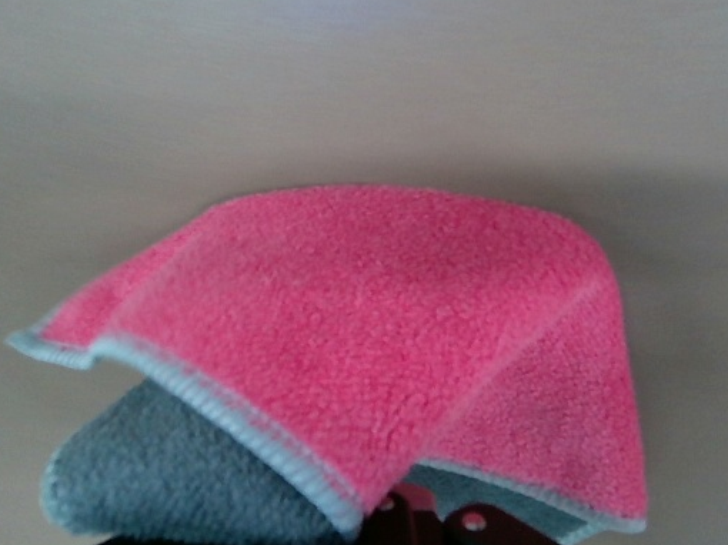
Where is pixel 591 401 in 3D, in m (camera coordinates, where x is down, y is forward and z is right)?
(0.037, 0.154, 0.065)

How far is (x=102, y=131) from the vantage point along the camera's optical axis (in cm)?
16.2

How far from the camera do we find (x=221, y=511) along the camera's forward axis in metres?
0.105

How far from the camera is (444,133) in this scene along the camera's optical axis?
0.152 meters

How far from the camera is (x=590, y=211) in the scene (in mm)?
156

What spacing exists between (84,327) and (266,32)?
0.097 metres

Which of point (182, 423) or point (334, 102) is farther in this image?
point (334, 102)

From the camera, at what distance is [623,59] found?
0.463 ft

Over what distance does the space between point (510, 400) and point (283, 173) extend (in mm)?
90

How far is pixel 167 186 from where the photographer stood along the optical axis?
16.5 centimetres

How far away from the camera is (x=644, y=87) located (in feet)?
0.469

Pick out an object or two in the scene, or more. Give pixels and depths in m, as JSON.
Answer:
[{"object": "cloth", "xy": [364, 345], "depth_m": 0.123}]

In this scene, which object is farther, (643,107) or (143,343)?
(643,107)

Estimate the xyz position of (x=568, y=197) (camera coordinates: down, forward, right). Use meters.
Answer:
(-0.022, 0.155, 0.059)

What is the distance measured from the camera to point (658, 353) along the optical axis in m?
0.169

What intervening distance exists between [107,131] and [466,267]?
109 mm

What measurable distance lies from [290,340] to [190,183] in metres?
0.069

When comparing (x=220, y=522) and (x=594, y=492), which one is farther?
(x=594, y=492)
